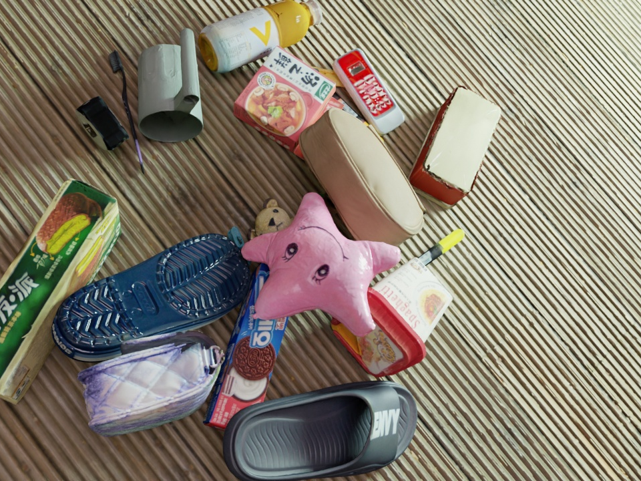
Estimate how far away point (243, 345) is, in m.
0.727
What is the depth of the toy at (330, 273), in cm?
72.2
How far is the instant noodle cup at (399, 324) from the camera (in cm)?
79.3
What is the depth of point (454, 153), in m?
0.872
